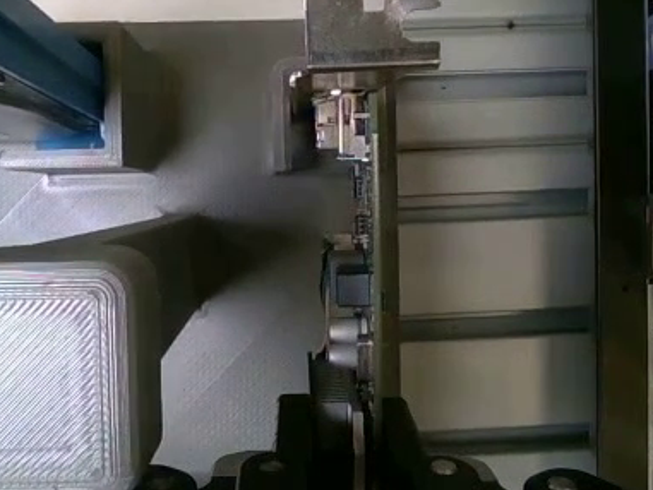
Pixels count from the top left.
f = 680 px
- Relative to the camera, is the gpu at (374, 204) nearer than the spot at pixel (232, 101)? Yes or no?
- yes
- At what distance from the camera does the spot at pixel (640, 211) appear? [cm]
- 20.8cm
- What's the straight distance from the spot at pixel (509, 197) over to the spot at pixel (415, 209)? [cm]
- 3.1cm
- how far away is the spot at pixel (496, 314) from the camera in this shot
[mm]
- 227mm
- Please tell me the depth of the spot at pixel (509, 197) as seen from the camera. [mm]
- 225mm
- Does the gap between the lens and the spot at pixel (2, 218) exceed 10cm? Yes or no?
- yes
